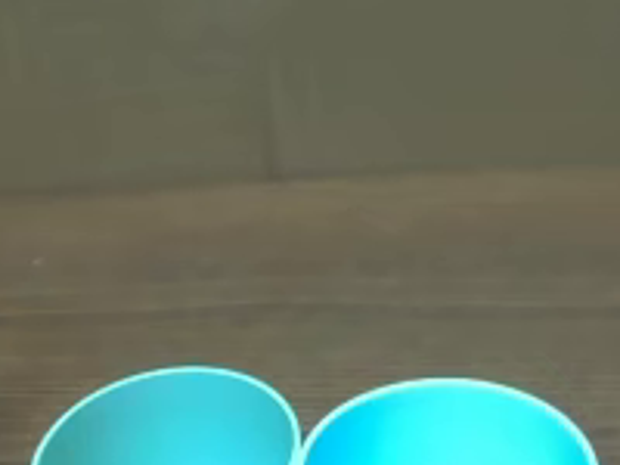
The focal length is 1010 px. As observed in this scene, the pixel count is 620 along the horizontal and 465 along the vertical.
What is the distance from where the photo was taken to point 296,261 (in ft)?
1.792

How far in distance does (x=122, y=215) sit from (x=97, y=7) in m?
0.128

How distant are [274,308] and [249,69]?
170 mm

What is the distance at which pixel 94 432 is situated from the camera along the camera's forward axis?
0.300 m

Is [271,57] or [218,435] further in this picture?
[271,57]

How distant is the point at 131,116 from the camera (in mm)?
627

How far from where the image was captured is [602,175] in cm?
60.4

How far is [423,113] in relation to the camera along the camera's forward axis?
0.607 m

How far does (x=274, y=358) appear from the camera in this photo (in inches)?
18.32

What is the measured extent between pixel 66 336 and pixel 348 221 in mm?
176

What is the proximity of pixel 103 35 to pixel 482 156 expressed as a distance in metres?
0.241

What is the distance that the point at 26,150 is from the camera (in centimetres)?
64.5

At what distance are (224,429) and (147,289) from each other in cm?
23.2

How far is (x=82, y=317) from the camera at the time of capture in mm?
512

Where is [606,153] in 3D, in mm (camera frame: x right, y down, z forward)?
(173, -47, 607)

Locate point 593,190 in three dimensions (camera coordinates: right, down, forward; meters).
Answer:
(0.161, -0.024, 0.589)

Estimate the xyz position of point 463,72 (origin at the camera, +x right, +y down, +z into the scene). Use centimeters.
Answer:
(8.8, -9.3, 59.3)

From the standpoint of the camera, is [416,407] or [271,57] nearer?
[416,407]

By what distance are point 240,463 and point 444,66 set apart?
0.341 metres

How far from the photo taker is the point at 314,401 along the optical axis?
17.07 inches
